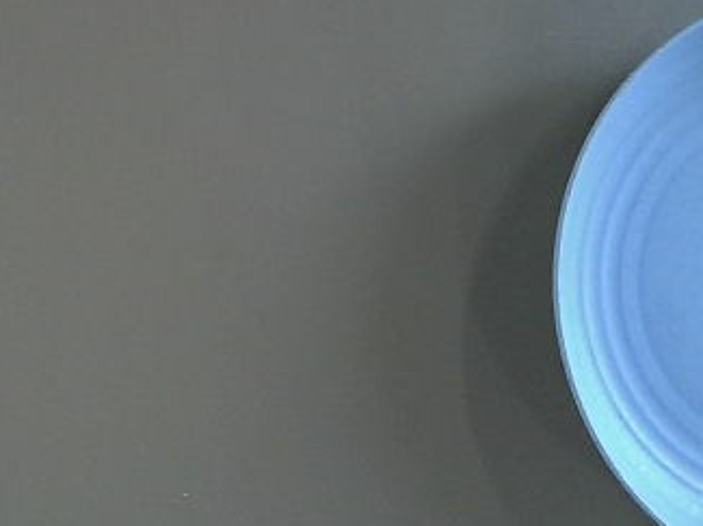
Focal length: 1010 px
1. camera to the point at (232, 107) distance pls
Give it in centimetres. Format: JSON
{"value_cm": 37.5}
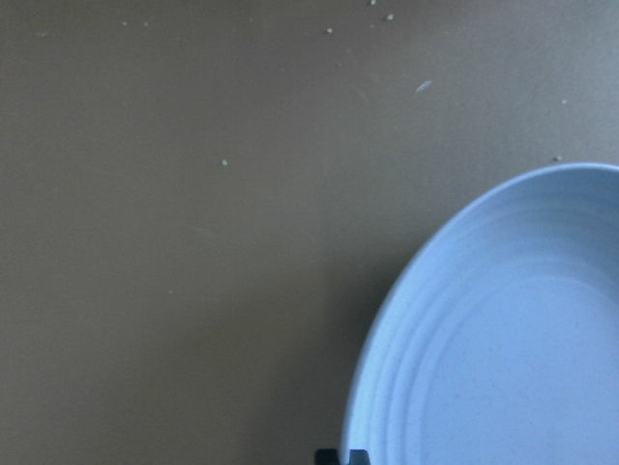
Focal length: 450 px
2. camera to the point at (558, 325) distance pls
Give it in centimetres. Format: JSON
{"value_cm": 20.1}
